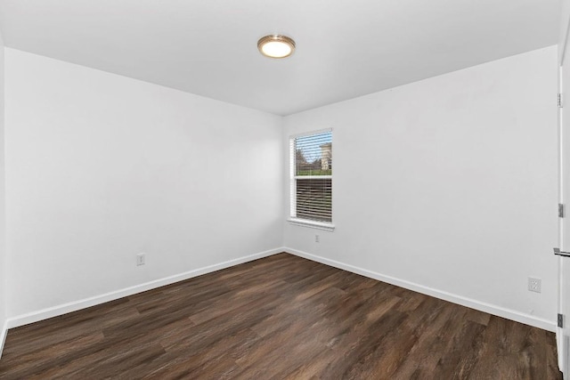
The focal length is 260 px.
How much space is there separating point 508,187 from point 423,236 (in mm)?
942

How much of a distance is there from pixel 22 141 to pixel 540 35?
4.52m

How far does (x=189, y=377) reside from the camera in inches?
67.4

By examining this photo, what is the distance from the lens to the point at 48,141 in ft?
8.04

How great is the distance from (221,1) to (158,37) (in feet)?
2.47

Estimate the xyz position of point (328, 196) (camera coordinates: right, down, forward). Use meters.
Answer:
(0.69, 0.10, 4.10)

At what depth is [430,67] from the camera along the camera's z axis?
2.64 metres

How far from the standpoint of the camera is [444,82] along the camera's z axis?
2.80 meters

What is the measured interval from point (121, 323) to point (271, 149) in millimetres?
3140

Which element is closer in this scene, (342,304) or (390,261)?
(342,304)

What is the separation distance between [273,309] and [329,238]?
163 centimetres

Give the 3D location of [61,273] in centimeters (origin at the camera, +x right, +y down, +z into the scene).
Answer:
(-221, 83, 254)

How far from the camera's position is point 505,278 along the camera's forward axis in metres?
2.46

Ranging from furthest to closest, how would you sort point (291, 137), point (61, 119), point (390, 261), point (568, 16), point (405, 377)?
1. point (291, 137)
2. point (390, 261)
3. point (61, 119)
4. point (405, 377)
5. point (568, 16)

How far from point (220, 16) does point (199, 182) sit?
86.6 inches

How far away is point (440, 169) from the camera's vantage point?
2.86m

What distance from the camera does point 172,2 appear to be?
5.58 feet

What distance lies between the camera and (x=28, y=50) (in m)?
2.32

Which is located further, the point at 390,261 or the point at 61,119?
the point at 390,261

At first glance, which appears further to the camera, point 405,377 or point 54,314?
point 54,314

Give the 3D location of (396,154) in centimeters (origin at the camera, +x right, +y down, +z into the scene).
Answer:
(140, -45, 322)

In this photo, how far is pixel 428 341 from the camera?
210 centimetres

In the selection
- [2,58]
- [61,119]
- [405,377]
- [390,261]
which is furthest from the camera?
[390,261]
